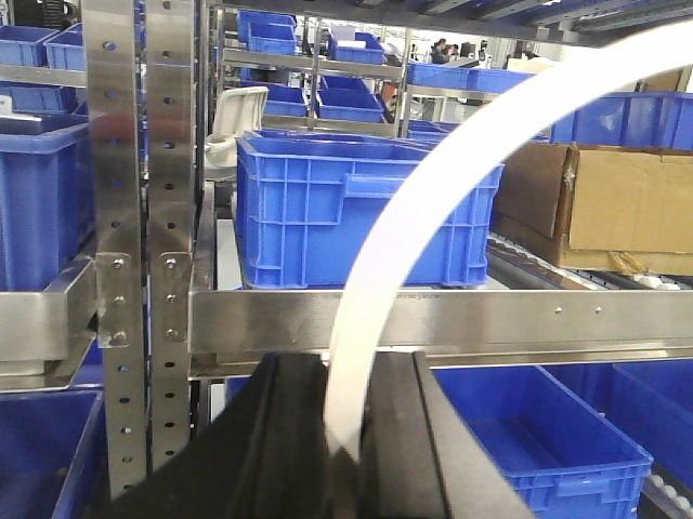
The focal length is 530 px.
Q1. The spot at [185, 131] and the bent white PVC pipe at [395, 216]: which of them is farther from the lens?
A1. The spot at [185, 131].

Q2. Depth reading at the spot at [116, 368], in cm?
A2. 61.4 cm.

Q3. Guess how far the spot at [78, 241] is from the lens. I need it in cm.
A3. 68.0 cm.

